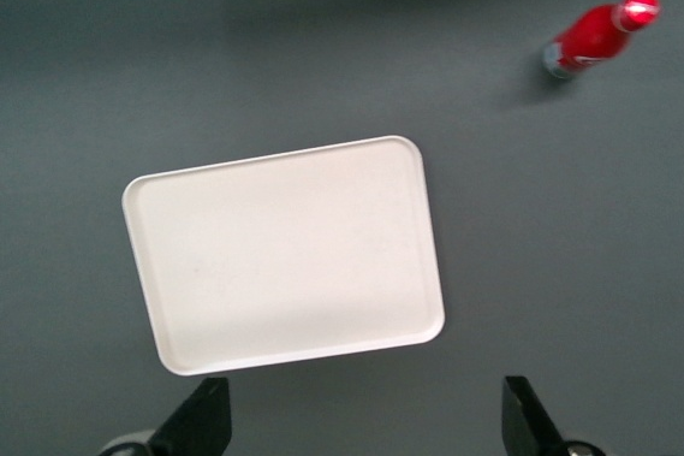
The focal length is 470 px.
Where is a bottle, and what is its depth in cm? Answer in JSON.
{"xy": [602, 31], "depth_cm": 41.9}
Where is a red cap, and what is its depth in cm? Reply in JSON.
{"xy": [640, 9], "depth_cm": 37.6}
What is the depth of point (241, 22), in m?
0.559
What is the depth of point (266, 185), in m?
0.584
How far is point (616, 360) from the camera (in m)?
0.607
